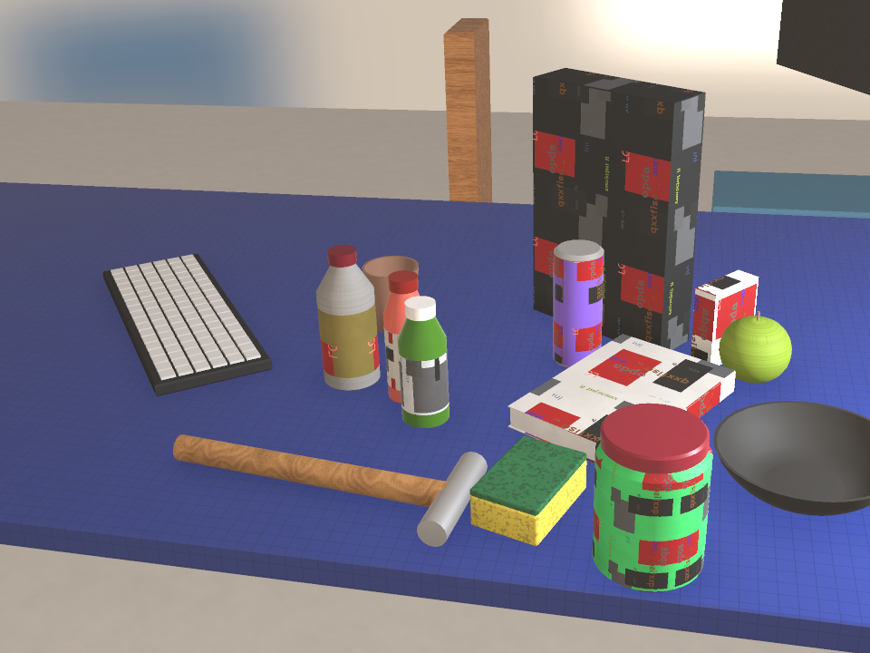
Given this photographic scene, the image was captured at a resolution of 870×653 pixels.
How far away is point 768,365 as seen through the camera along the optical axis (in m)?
1.105

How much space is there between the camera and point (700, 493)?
0.819m

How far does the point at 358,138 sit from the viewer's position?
206.09 inches

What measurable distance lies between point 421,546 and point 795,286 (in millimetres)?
680

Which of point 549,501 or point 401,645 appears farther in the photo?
point 401,645

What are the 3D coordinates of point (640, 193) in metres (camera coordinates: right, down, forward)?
(0.217, -0.140, 1.146)

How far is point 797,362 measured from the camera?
3.869ft

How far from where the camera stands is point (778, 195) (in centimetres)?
306.4

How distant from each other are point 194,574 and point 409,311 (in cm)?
146.2

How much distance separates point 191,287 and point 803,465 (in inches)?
30.63

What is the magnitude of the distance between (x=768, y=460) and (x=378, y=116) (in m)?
4.767

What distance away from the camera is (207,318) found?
51.22 inches

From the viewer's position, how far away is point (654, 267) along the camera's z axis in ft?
3.820

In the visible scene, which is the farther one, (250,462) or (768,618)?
(250,462)

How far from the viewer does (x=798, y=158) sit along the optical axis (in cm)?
468.3

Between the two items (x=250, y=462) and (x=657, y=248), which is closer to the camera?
(x=250, y=462)

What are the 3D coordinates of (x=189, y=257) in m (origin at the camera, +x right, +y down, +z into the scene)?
(-0.335, -0.095, 1.481)

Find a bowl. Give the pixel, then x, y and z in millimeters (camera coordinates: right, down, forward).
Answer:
(798, 455), at (338, 120, 1007)
